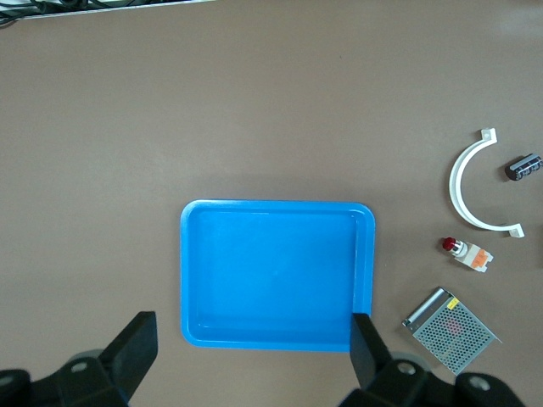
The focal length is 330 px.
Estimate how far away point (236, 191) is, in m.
0.590
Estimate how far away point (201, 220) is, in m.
0.591
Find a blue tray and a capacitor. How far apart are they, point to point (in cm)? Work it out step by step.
Blue tray: at (277, 271), depth ≈ 59.7 cm
Capacitor: at (527, 167), depth ≈ 55.3 cm
Difference across the image ≈ 46.2 cm
Depth difference = 59.7 - 55.3 = 4.4 cm
Straight-line distance = √(difference across the image² + depth difference²) = √(46.2² + 4.4²) = 46.4 cm
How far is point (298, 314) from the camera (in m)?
0.601
